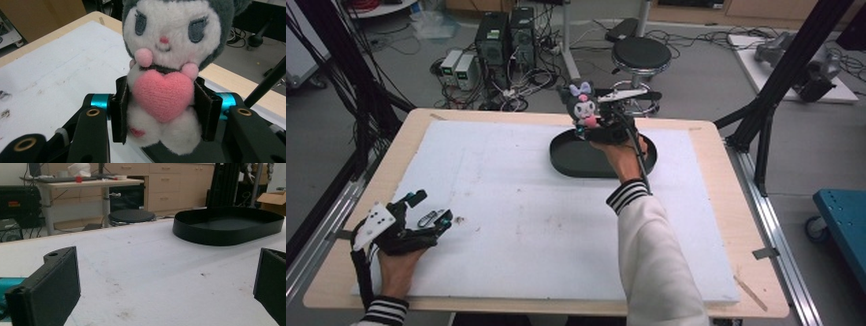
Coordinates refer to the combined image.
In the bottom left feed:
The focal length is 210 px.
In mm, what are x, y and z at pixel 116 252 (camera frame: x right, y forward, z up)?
(-43, 341, -13)

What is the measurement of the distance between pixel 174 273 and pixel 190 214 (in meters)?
0.26

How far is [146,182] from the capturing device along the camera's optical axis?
9.245ft

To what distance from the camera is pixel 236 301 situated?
225 millimetres

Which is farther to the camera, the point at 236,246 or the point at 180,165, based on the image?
the point at 180,165

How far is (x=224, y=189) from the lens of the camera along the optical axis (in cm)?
280.4

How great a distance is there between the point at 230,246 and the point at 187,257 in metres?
0.10

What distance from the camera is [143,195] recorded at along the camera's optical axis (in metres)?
2.91

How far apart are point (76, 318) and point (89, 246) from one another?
18.5 centimetres

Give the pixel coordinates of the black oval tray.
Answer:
(226, 226)

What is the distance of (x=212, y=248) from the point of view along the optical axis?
37.1 cm

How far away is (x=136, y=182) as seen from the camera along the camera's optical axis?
178.3cm

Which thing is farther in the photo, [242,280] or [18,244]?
[18,244]

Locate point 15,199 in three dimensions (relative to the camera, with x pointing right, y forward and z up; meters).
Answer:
(-1.362, 2.242, 0.477)

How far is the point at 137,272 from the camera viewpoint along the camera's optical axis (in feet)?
0.93

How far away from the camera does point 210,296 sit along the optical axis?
233 mm

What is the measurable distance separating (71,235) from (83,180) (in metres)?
1.29

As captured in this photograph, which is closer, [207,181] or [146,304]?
[146,304]
